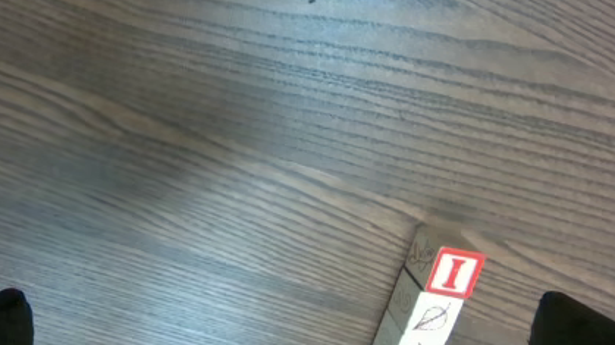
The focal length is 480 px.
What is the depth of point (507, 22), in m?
0.27
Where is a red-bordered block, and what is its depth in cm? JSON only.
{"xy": [457, 267], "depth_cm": 27.5}
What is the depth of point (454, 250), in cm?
27.2
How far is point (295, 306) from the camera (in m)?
0.30
